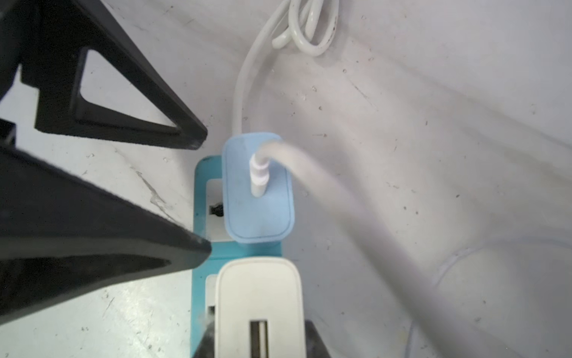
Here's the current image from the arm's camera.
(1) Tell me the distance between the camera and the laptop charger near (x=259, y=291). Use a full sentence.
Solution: The z-distance from the camera to the laptop charger near (x=259, y=291) is 0.077 m.
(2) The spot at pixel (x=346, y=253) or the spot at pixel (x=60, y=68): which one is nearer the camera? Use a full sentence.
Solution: Looking at the spot at pixel (x=346, y=253) and the spot at pixel (x=60, y=68), the camera sits closer to the spot at pixel (x=60, y=68).
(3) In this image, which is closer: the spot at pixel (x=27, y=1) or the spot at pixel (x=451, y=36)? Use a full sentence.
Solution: Measured from the camera, the closer of the spot at pixel (x=27, y=1) and the spot at pixel (x=451, y=36) is the spot at pixel (x=27, y=1).
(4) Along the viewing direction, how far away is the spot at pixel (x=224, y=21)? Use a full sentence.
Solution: The distance between the lens and the spot at pixel (x=224, y=21) is 0.217 m.
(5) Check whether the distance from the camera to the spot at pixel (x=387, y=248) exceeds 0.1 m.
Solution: yes
